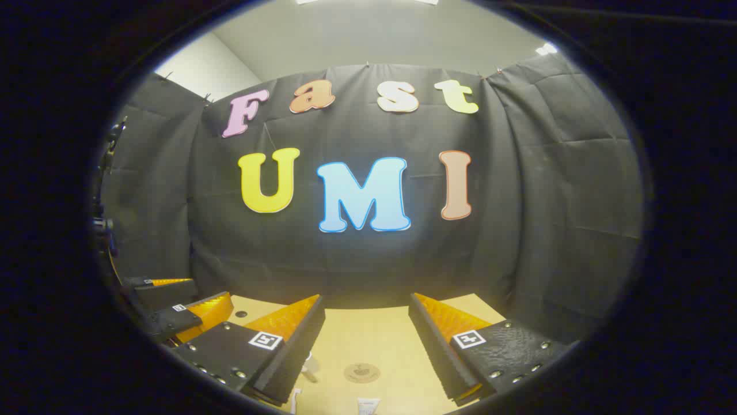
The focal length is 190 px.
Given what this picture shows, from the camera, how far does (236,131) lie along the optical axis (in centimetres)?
64.6

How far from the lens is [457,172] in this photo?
26.90 inches

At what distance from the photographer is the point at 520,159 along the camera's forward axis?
0.62m

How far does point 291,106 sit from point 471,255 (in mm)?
1129

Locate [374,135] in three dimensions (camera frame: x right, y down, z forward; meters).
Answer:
(0.021, -0.349, 0.681)

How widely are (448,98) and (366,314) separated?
1.13 m

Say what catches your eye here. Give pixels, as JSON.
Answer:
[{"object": "round brown coaster", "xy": [361, 372]}, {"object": "white toothpaste tube", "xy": [367, 406]}]

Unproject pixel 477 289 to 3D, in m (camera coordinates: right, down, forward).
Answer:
(0.519, 0.421, 0.702)

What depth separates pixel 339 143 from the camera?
2.234 feet

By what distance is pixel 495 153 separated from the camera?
2.147ft

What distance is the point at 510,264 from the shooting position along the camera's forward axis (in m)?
0.65

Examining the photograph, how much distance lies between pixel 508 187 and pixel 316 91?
102.2 centimetres

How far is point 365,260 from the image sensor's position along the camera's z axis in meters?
0.70

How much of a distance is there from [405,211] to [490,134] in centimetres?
59.8

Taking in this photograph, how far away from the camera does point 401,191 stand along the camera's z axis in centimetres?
68.7
